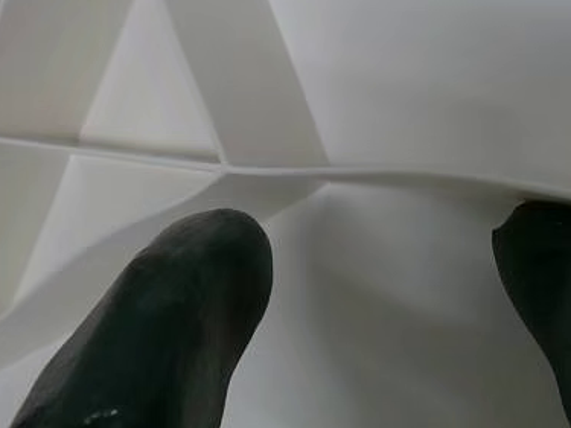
What's the distance to the surface at x=267, y=252 from the camera position? Seen from the camera, the surface at x=267, y=252 lies at a depth of 10 cm.
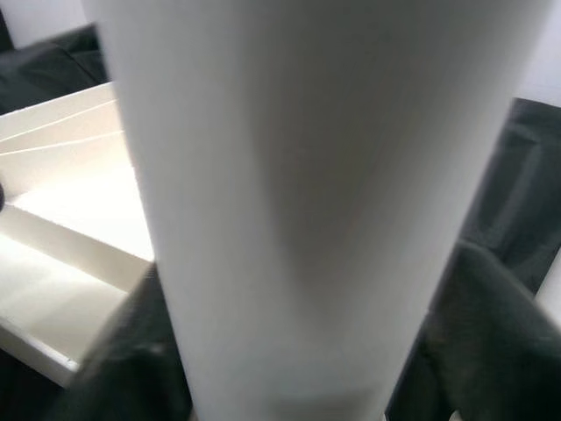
What's the distance to the surface at x=332, y=23 from the camera position? Seen from the camera, the surface at x=332, y=23 lies at a depth of 4 cm.
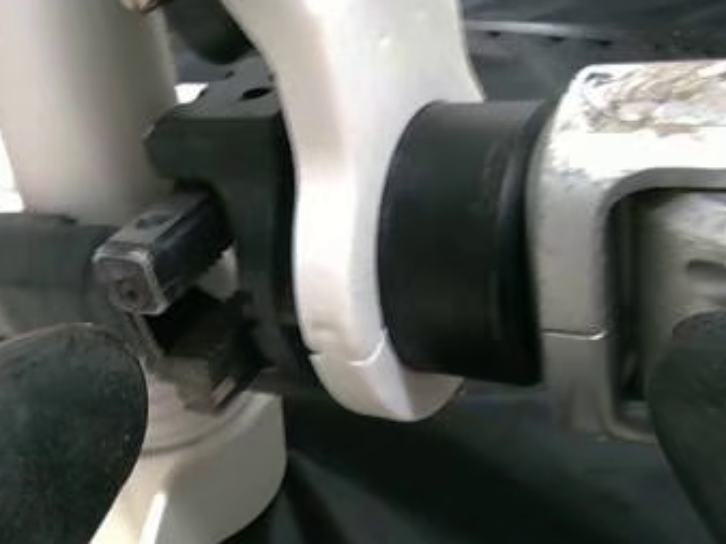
What's the distance to the surface at x=26, y=158 from the camera position? Seen from the camera, the surface at x=26, y=158 lies at a depth of 19 cm.
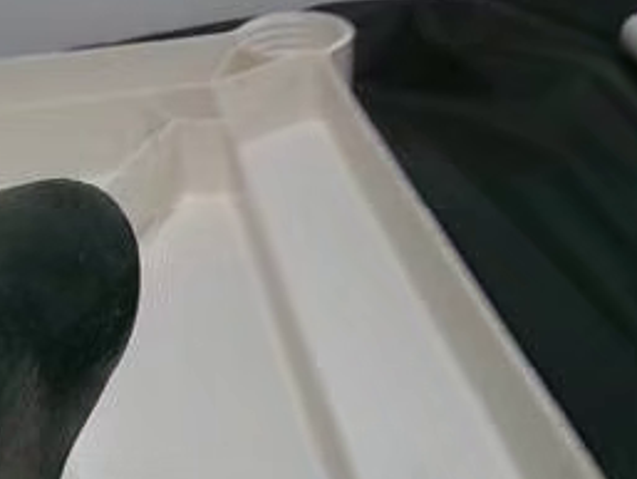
What's the distance to the surface at x=273, y=318 from the camera position? Seen from the camera, the surface at x=273, y=318 lies at a depth of 33 cm.
